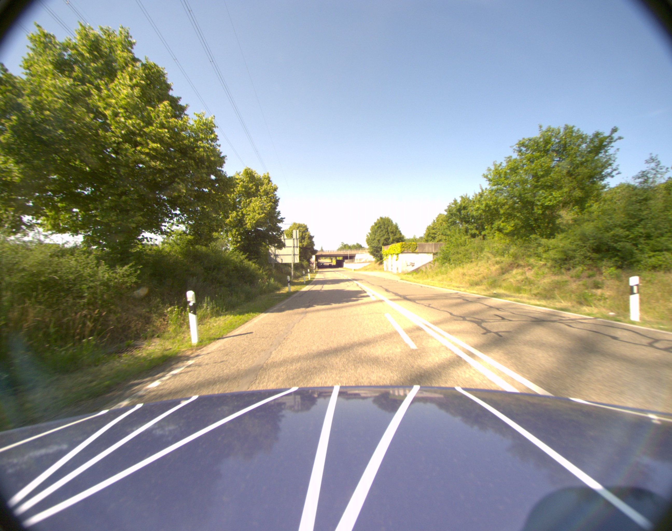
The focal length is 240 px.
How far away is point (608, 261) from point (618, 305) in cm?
290

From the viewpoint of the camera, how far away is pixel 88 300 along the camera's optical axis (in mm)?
5923

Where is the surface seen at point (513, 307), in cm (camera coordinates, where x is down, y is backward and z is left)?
(133, -801, -599)

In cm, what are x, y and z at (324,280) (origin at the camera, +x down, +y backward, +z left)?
(131, -2541, 139)

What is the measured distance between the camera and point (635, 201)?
8991 mm

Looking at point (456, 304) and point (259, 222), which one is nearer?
point (456, 304)

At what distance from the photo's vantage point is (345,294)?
13.0m

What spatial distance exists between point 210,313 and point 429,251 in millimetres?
30953

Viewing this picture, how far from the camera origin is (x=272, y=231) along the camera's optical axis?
19149 mm

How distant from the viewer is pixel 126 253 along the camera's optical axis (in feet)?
23.9

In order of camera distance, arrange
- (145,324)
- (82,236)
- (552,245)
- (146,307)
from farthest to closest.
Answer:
(552,245)
(82,236)
(146,307)
(145,324)

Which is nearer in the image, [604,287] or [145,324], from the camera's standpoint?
[145,324]

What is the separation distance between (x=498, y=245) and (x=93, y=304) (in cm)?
2237

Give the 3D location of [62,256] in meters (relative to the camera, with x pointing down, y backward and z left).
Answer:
(-0.33, -6.67, 7.78)

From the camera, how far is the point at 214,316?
26.7 feet

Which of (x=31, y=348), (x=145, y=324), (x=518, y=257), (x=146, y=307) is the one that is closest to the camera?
(x=31, y=348)

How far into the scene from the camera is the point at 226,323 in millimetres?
7224

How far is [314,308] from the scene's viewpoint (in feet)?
30.5

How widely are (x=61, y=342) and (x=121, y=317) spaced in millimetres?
1457

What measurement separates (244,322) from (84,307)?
3.68m

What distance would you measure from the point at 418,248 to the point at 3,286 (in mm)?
33981

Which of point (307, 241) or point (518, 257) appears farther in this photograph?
point (307, 241)

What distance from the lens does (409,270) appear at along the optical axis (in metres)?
33.4
